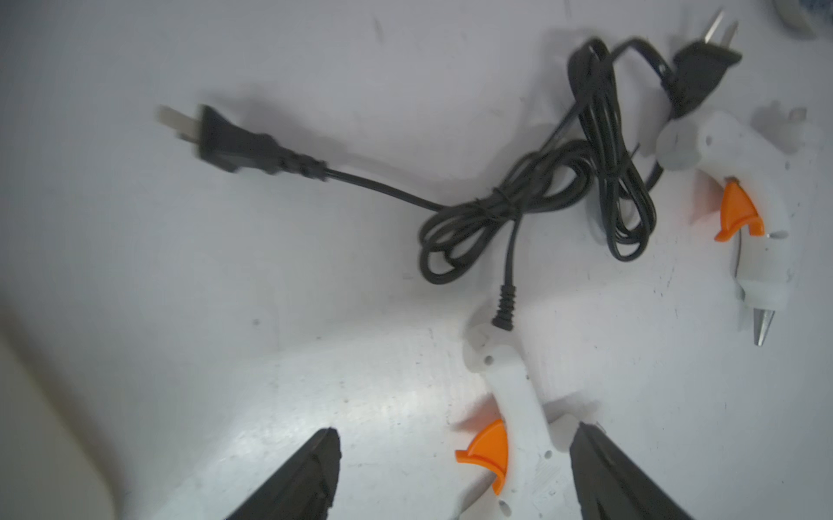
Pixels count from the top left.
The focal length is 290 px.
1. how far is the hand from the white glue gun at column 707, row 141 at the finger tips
19.0 centimeters
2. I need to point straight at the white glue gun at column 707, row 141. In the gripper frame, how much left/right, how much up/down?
right: 14.2 centimeters and up: 7.4 centimeters
